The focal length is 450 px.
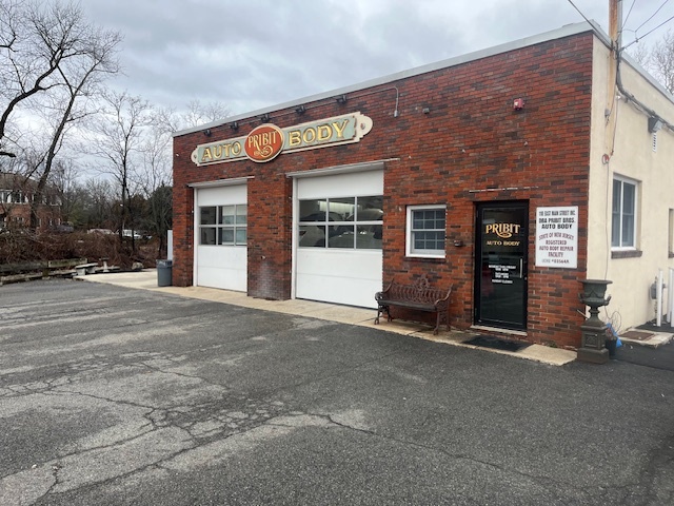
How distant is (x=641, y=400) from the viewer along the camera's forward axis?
4969mm

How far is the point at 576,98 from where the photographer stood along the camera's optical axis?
7.04m

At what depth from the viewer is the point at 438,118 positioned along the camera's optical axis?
8617 millimetres

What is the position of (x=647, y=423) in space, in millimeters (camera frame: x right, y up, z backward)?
(2979, -1634, -4344)

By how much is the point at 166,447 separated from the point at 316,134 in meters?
8.43

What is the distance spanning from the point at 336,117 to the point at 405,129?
6.53ft

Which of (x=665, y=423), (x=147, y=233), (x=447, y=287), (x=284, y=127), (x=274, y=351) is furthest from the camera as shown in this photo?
(x=147, y=233)

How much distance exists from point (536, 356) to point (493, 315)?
1.55 meters

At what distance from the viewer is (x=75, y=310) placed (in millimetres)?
10438

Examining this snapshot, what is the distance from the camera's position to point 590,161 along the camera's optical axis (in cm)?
699

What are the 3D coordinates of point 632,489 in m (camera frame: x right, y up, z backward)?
(2.07, -1.66, -3.17)

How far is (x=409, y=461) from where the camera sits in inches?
138

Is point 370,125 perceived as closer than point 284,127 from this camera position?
Yes

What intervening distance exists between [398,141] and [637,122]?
14.9ft

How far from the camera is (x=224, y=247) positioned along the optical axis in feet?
45.6

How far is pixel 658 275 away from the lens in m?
9.38

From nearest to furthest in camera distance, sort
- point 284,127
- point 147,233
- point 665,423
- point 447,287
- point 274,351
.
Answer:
1. point 665,423
2. point 274,351
3. point 447,287
4. point 284,127
5. point 147,233

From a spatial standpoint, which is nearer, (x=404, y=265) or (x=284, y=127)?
(x=404, y=265)

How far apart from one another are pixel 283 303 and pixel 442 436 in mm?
7878

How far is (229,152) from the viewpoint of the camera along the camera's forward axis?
1301 centimetres

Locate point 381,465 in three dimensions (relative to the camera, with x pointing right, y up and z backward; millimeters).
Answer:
(339, -1608, -3428)

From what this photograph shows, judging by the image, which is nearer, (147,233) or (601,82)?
(601,82)

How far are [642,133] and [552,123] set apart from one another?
10.0 ft
